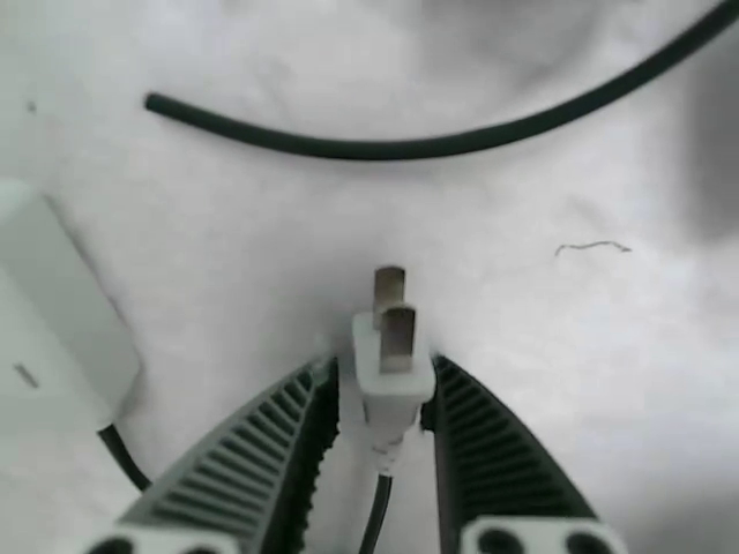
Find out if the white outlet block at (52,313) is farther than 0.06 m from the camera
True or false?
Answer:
True.
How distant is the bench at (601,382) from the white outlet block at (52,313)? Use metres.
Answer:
0.113 m.
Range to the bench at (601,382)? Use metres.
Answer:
0.117 m.
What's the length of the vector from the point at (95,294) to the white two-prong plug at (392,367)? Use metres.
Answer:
0.062 m.
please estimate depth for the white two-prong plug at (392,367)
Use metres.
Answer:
0.092 m.
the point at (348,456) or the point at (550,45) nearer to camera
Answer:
The point at (550,45).
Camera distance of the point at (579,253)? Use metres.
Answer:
0.101 m.
